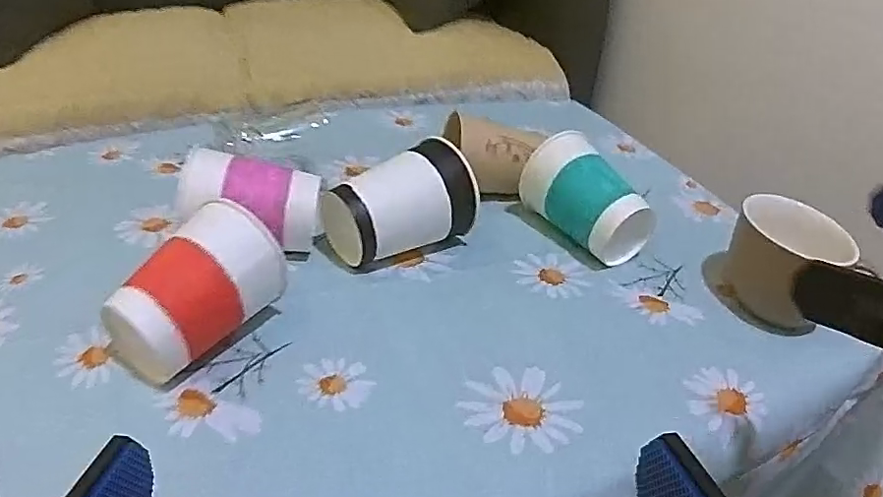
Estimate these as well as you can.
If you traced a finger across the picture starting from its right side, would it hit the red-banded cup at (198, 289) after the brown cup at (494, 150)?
yes

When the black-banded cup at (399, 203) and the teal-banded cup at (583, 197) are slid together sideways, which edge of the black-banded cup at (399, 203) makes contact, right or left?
right

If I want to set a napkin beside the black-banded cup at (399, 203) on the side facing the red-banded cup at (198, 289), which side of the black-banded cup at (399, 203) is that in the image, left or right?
left

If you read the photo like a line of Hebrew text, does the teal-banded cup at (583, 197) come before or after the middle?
before

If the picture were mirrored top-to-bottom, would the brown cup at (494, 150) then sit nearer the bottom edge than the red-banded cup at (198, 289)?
yes

